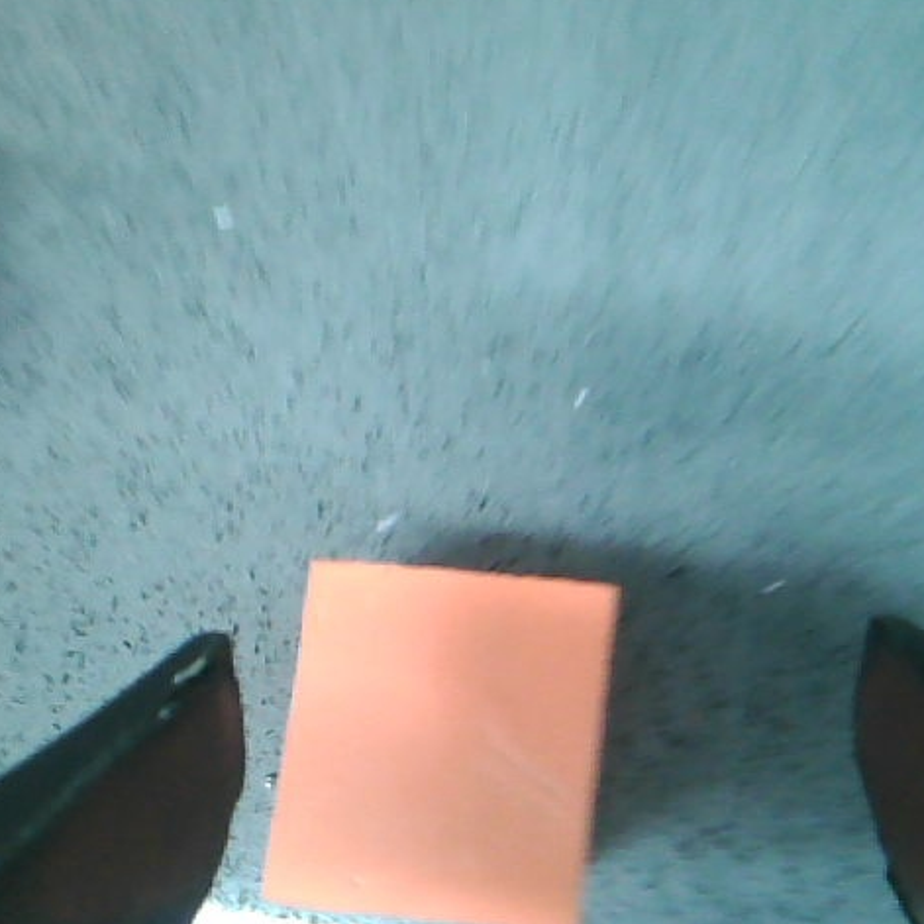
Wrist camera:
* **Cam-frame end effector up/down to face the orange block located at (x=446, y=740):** down
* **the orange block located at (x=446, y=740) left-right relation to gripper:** left
